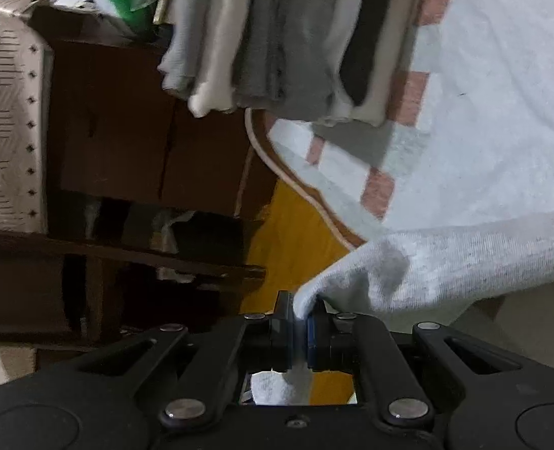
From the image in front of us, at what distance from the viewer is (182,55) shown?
362 mm

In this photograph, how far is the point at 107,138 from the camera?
755 mm

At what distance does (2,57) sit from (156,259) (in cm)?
55.6

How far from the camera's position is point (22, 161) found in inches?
27.03

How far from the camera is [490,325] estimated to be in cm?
26.4

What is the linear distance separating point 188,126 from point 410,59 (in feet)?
1.685

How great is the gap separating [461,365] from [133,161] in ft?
2.703

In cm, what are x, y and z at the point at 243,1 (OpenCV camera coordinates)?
(-3.7, -23.4, 34.9)

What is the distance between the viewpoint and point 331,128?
62.5cm

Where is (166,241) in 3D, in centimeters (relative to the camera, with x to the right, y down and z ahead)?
(-30.7, 4.7, 102.8)

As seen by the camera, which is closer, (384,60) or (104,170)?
(384,60)

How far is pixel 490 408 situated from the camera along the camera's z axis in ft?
0.172

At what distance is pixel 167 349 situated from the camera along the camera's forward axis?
7.9 centimetres

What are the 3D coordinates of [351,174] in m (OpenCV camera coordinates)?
(0.108, -0.073, 0.545)

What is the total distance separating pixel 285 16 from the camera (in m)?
0.381

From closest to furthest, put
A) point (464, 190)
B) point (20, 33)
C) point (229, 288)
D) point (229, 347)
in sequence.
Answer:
point (229, 347), point (464, 190), point (20, 33), point (229, 288)

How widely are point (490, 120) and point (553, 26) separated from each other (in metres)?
0.109

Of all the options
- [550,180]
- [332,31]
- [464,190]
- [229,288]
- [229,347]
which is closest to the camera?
[229,347]

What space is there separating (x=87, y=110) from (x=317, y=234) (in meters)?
0.545

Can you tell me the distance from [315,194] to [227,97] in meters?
0.310

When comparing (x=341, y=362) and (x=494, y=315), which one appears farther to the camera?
(x=494, y=315)

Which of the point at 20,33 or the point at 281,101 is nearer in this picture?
the point at 281,101

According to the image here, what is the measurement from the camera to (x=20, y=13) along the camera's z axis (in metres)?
0.491
